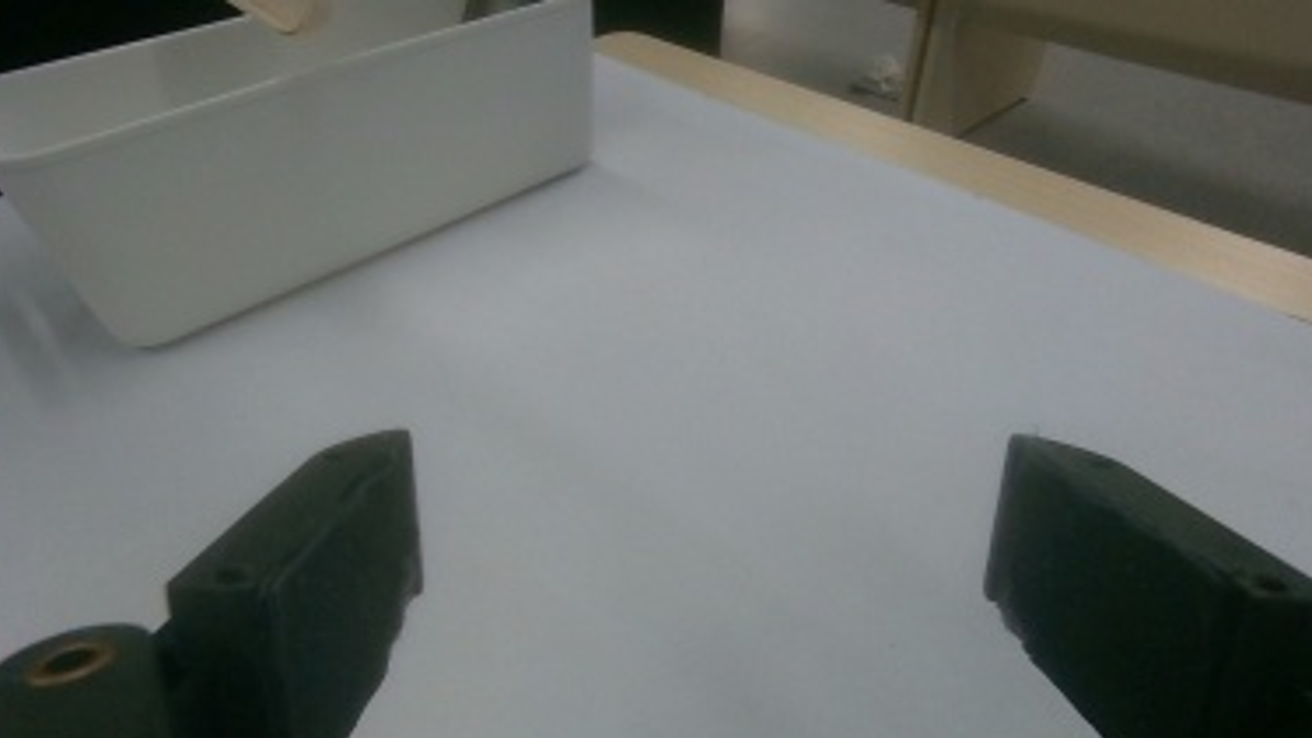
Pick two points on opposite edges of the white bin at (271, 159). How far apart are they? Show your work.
Actual span ≈ 26.0 cm
Opposite edges: (28, 225), (589, 51)
Apparent span = √((589 − 28)² + (225 − 51)²) = 587 px
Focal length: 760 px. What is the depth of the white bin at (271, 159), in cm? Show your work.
Distance = focal length × actual span / apparent span = 760 × 26.0 / 587 = 33.7 cm
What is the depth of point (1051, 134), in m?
1.974
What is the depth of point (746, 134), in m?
0.459
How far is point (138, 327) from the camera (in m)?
0.317
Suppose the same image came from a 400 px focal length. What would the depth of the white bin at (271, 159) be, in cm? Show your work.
Distance = focal length × actual span / apparent span = 400 × 26.0 / 587 = 17.7 cm
